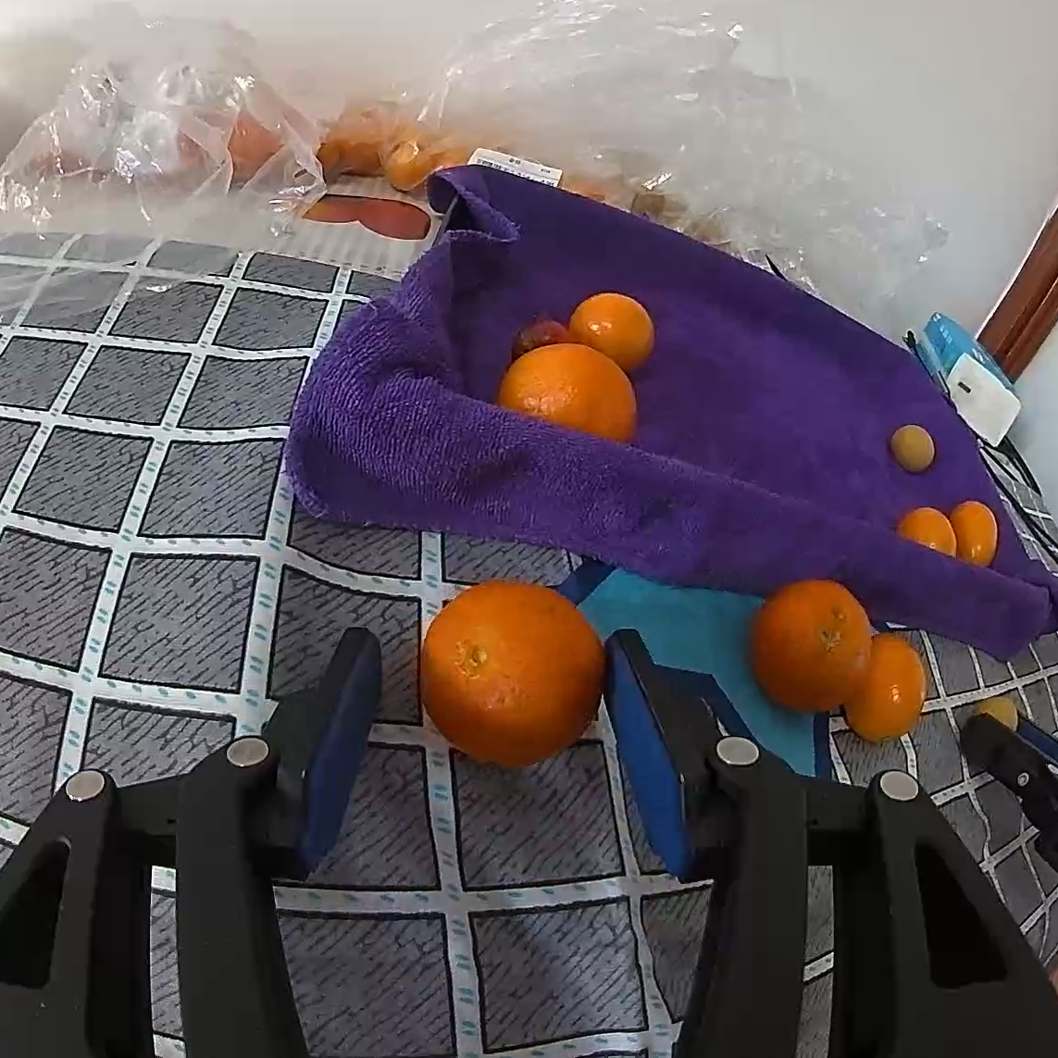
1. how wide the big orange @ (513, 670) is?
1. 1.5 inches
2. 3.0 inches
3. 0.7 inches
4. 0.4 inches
1
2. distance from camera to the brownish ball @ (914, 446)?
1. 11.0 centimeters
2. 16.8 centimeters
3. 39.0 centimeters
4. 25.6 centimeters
4
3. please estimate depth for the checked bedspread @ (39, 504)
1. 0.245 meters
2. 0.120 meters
2
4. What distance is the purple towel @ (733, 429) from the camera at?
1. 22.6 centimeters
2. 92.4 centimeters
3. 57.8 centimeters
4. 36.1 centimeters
1
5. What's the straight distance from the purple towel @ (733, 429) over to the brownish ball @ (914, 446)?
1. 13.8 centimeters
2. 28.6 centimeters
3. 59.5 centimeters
1
